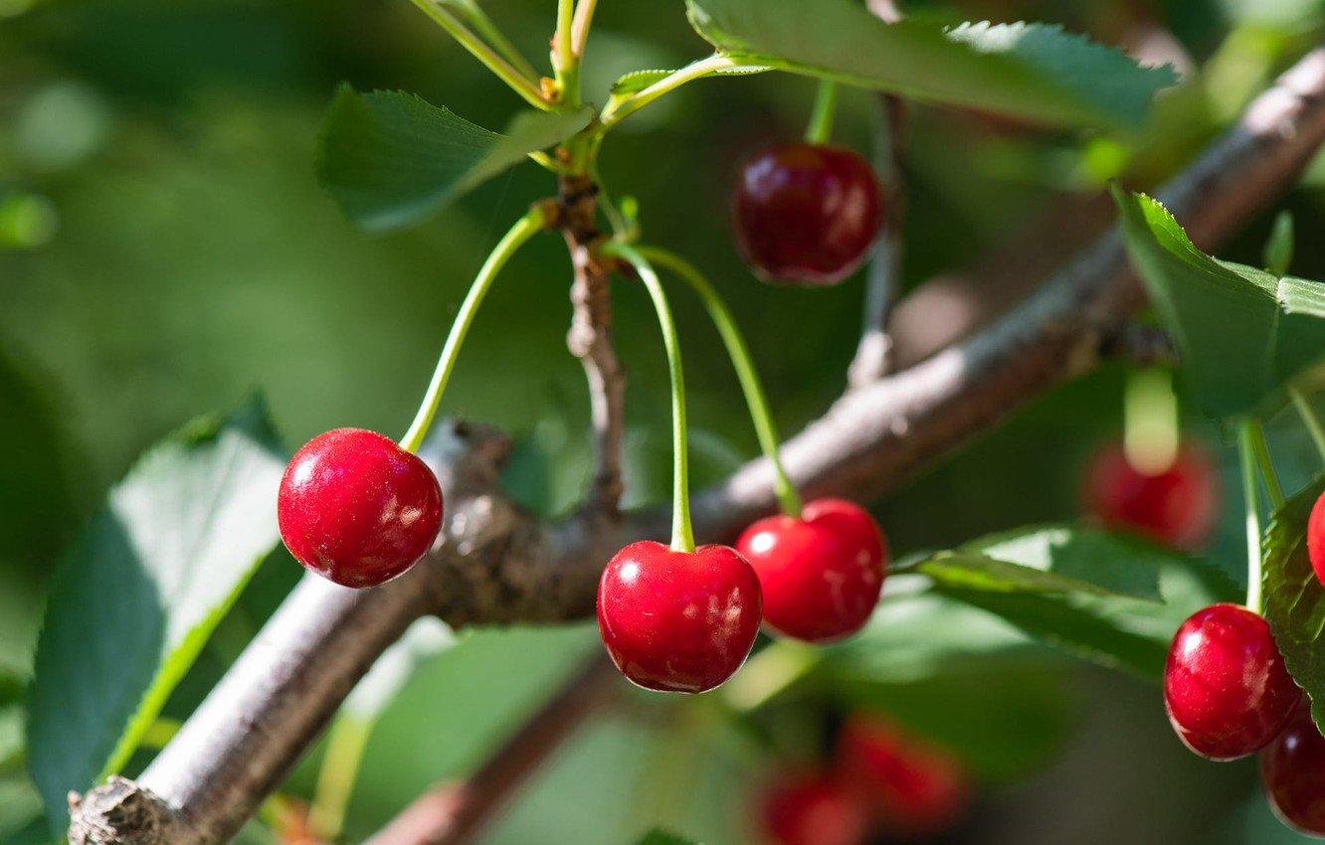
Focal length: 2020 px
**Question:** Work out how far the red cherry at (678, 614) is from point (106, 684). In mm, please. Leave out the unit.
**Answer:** 102

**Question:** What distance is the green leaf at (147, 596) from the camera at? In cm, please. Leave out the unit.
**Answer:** 30.4

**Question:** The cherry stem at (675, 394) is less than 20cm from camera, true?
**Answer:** No

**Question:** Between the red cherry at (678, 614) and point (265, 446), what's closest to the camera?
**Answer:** red cherry at (678, 614)

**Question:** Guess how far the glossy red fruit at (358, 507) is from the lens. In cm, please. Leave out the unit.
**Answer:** 24.3

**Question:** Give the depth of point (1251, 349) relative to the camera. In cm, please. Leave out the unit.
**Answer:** 21.7

